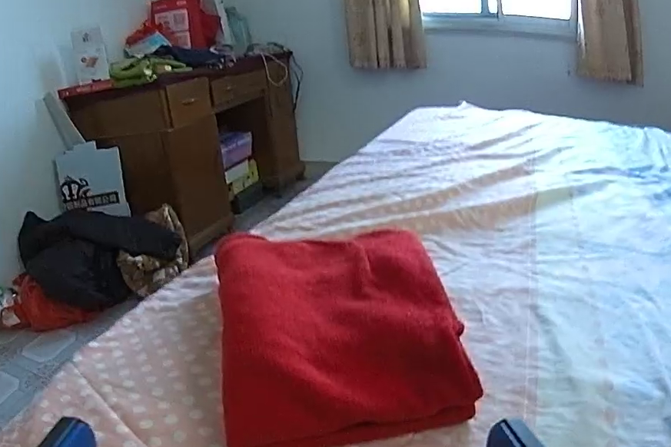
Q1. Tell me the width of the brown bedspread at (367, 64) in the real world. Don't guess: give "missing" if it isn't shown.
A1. missing

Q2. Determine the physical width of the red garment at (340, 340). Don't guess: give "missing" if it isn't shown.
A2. The physical width of the red garment at (340, 340) comes out to 6.6 inches.

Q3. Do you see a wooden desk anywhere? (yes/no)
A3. Yes.

